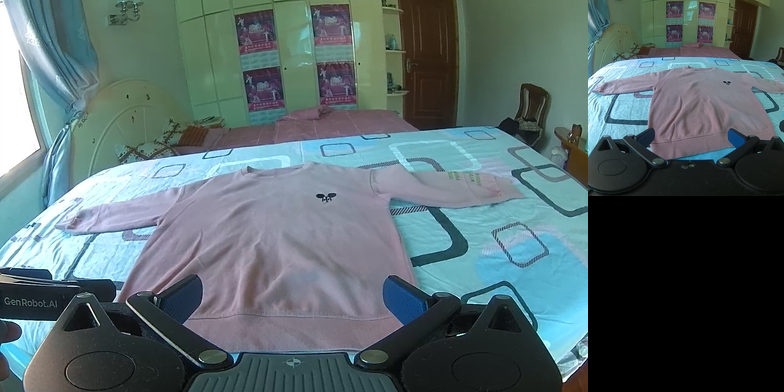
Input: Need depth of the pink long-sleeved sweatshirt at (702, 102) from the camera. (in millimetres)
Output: About 451 millimetres.
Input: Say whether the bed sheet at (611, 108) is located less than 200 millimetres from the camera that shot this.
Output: No.
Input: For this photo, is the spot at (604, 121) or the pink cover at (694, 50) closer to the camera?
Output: The spot at (604, 121).
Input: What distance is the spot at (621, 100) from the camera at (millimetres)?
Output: About 444 millimetres.
